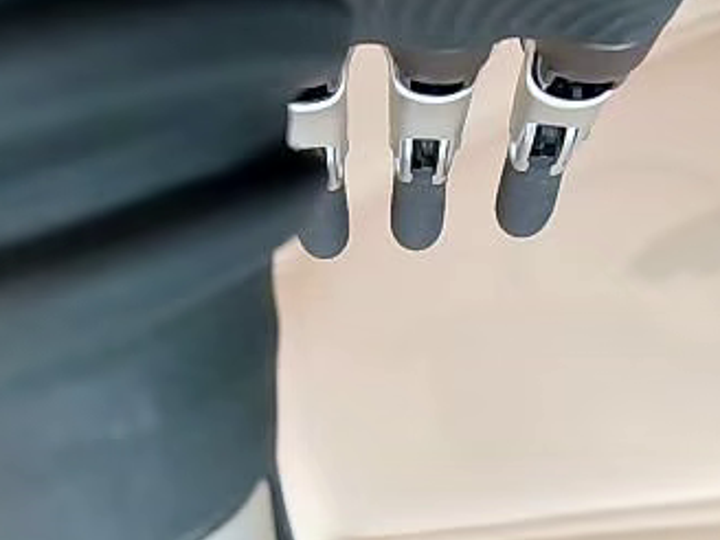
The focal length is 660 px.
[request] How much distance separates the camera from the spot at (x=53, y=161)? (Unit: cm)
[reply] The depth is 5cm.
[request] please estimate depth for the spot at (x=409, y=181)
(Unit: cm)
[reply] Roughly 17cm from the viewpoint.
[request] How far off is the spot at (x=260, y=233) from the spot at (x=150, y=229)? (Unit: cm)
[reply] Close to 1cm.
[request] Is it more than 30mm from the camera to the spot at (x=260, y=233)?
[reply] yes
